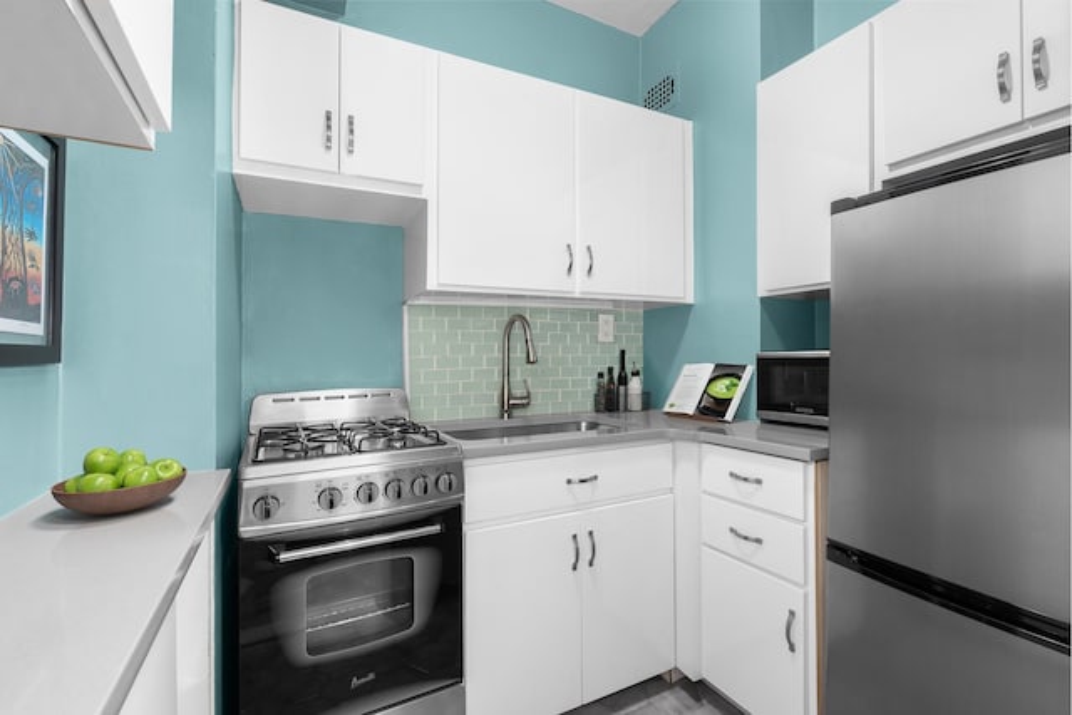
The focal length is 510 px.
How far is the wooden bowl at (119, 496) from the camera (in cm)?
91.5
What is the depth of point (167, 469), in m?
1.020
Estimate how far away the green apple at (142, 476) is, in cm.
95.1
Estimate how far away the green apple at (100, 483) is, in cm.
91.7
